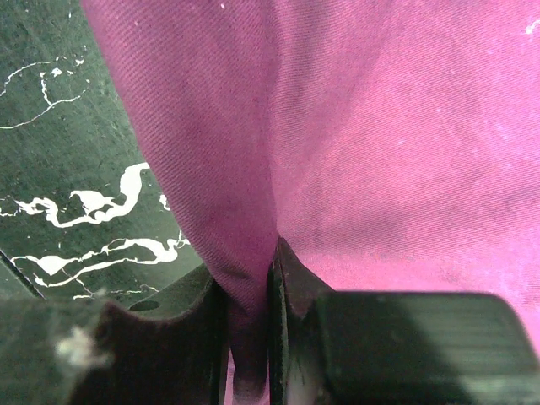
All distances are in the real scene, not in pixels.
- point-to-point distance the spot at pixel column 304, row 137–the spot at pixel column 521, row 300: 0.167 metres.
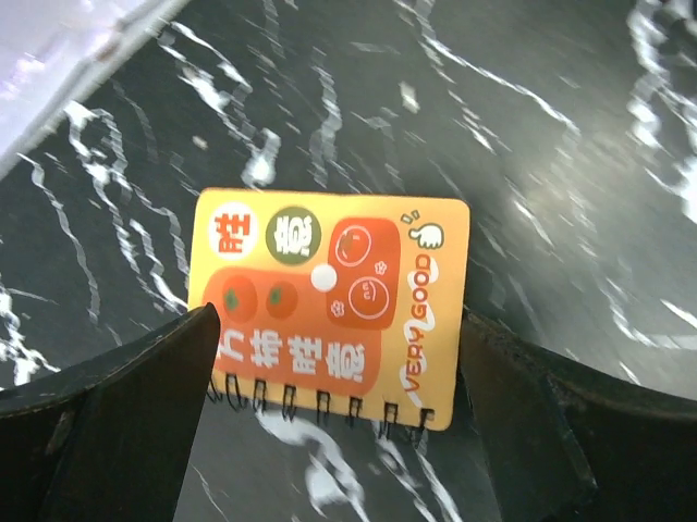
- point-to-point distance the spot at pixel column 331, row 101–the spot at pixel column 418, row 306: 0.082 metres.
